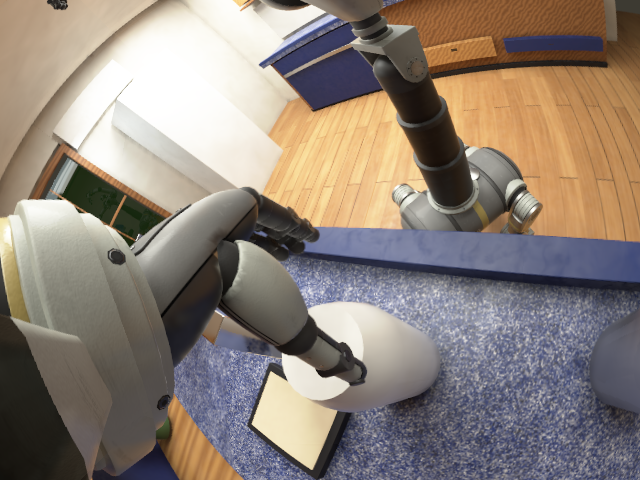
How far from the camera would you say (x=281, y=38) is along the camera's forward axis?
2.602 metres

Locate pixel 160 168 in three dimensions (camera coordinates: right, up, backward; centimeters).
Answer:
(-180.4, 80.9, -248.2)

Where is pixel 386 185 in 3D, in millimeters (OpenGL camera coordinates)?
(480, 393, -1806)

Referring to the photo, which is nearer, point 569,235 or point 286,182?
point 569,235

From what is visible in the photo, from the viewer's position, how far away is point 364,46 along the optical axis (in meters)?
0.435

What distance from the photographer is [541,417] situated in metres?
0.193

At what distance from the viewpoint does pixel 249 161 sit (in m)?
2.670

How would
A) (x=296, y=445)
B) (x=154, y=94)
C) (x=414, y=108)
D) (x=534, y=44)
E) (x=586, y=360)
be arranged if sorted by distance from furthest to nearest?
(x=154, y=94) > (x=534, y=44) > (x=414, y=108) > (x=296, y=445) > (x=586, y=360)

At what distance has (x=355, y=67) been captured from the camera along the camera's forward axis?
7.207 feet

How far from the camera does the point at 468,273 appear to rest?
0.338 m

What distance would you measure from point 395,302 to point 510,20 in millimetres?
2415

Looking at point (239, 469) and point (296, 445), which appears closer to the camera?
point (296, 445)

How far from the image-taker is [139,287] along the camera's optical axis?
1.66 inches

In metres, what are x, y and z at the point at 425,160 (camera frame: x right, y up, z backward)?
(0.294, 0.222, -0.661)

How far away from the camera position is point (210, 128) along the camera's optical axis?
2.277m

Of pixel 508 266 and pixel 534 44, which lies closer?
pixel 508 266

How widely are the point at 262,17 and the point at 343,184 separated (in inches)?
97.47

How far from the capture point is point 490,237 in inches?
12.62

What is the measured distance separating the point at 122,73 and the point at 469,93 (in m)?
3.516

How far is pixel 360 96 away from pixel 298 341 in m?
3.025

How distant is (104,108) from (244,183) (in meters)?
1.863

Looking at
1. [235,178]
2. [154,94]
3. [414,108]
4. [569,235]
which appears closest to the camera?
[414,108]

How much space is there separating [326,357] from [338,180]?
212.5 centimetres
